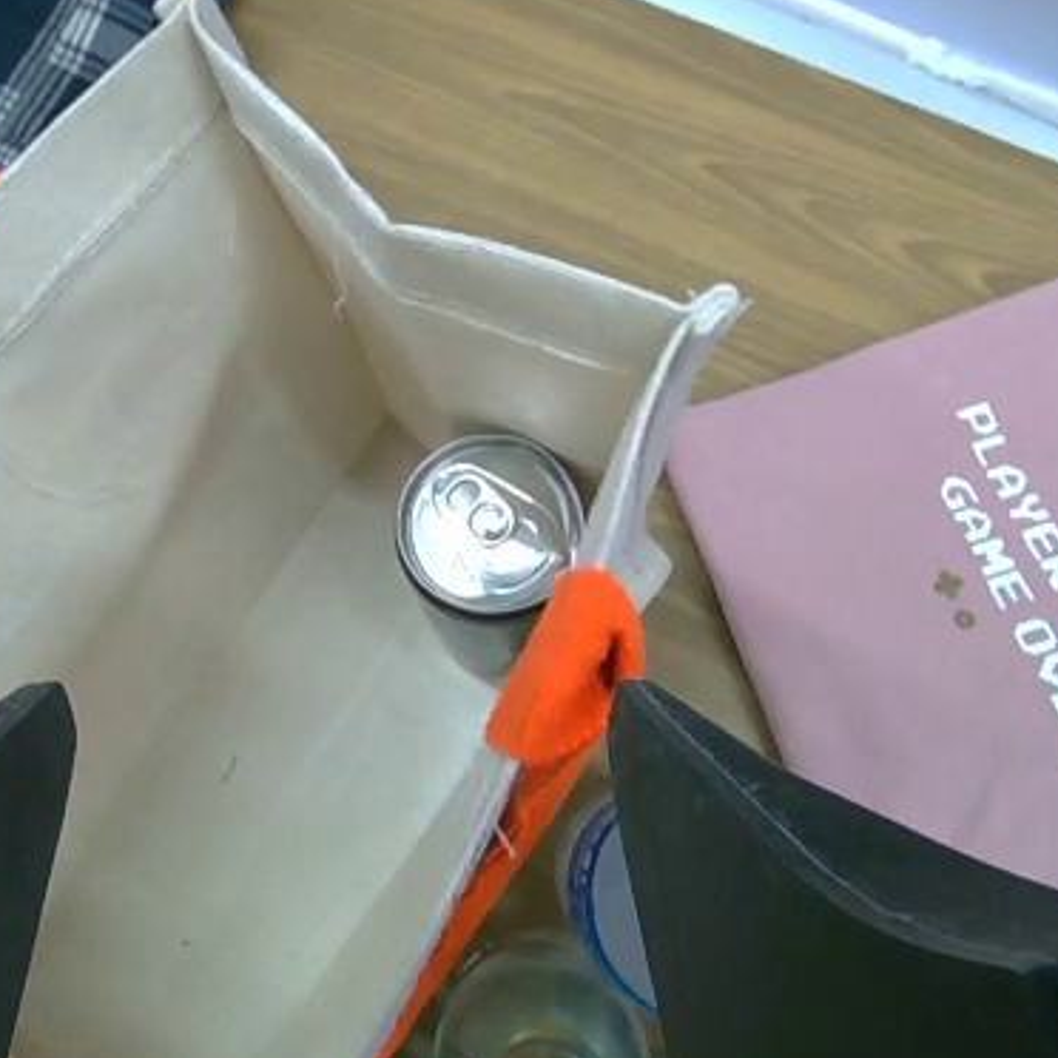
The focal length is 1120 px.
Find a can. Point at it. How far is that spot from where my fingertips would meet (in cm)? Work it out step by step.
Where the fingertips would meet: at (334, 705), depth: about 14.9 cm
Can: at (490, 510), depth: about 32.5 cm
Forward = object depth - fingertip depth = 32.5 - 14.9 = 17.6 cm
Right of the fingertips: about 3.8 cm
Down from the fingertips: about -3.3 cm
Total distance = sqrt(forward^2 + right^2 + down^2) = sqrt(17.6^2 + 3.8^2 + (-3.3)^2) = 18.3 cm
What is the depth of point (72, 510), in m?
0.312
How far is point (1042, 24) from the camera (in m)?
0.457
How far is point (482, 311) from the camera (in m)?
0.241
